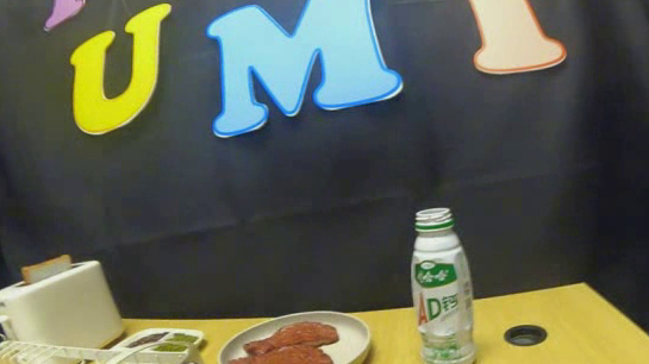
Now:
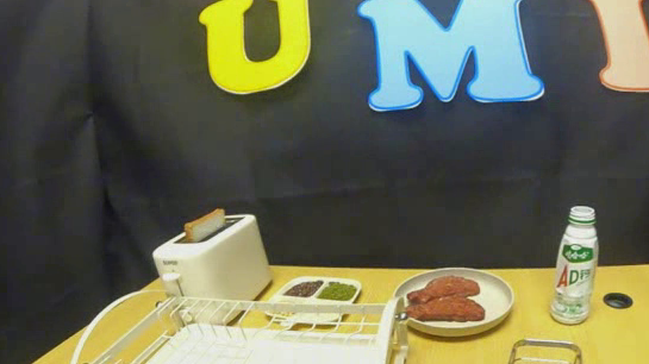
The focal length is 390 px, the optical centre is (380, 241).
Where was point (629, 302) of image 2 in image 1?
[542, 336]
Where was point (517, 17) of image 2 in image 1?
[368, 9]
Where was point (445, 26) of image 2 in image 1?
[291, 32]
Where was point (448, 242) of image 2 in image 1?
[312, 282]
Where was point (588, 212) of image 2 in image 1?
[440, 213]
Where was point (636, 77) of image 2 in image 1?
[519, 56]
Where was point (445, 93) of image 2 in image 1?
[291, 106]
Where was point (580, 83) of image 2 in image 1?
[451, 73]
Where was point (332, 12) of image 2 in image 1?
[185, 37]
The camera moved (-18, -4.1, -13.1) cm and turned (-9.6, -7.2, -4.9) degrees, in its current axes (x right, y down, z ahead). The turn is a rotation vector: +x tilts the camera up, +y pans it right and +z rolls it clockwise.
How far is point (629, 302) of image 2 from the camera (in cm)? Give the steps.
Same point in image 1: (542, 336)
Lens distortion: too large to triangulate
Depth ≈ 57.3 cm
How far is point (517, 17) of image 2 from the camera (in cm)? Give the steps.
Same point in image 1: (368, 9)
Lens distortion: too large to triangulate
Depth ≈ 61.4 cm
